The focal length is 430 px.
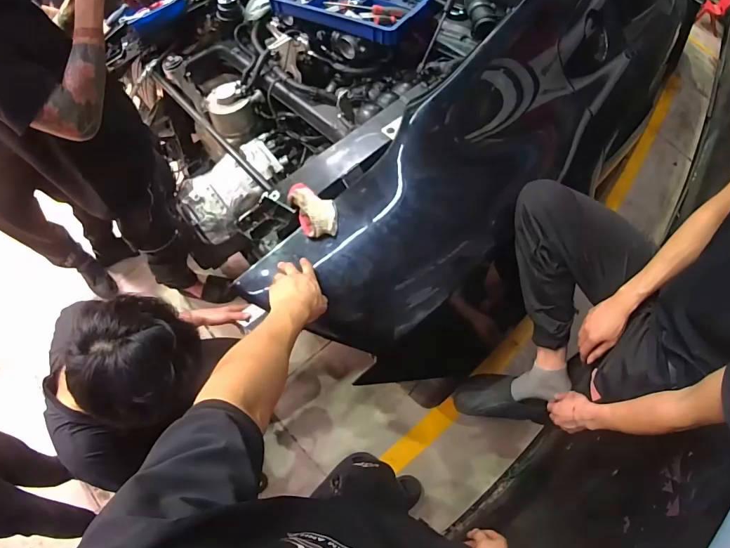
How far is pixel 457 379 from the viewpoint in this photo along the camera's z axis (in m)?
1.109

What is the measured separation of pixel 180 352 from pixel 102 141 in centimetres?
51.1

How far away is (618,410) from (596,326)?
0.167 metres

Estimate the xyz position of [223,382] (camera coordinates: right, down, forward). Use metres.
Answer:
(-0.139, 0.114, 0.413)

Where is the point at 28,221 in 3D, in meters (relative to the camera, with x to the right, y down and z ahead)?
(-1.160, -0.143, 1.154)

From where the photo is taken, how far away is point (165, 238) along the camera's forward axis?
1.106m

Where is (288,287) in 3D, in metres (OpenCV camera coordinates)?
(-0.120, 0.022, 0.673)

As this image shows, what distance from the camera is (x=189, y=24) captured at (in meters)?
1.254

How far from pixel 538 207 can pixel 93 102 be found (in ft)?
2.661

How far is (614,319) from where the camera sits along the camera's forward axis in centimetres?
70.2

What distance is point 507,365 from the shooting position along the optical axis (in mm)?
1523

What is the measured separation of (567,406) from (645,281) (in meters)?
0.294

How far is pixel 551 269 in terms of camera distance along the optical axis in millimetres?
758

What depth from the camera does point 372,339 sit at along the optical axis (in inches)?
36.01

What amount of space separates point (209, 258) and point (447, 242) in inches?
31.13

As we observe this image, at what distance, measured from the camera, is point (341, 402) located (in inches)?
59.33

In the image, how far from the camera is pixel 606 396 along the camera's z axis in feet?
2.373
